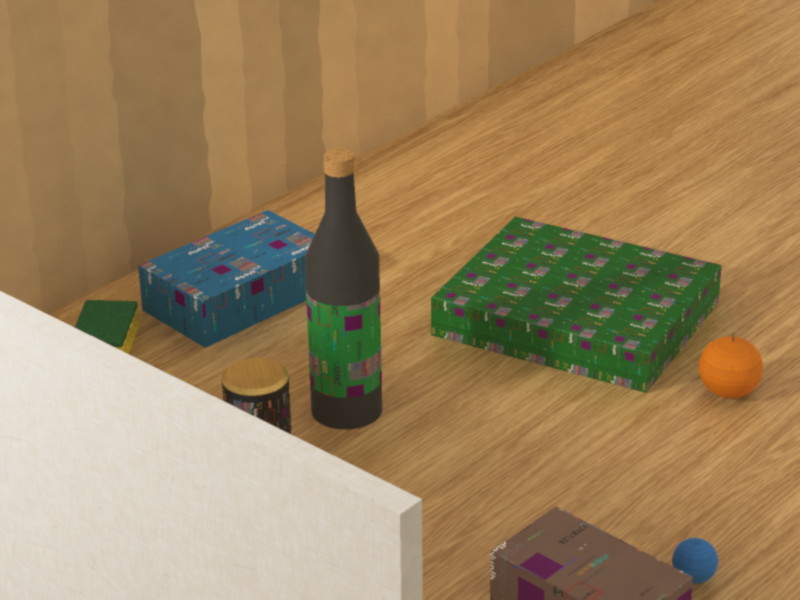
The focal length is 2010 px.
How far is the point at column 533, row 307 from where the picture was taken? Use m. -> 2.22 metres
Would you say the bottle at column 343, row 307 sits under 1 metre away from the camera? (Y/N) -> N
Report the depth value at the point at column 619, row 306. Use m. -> 2.22 metres
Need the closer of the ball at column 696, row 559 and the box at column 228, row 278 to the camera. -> The ball
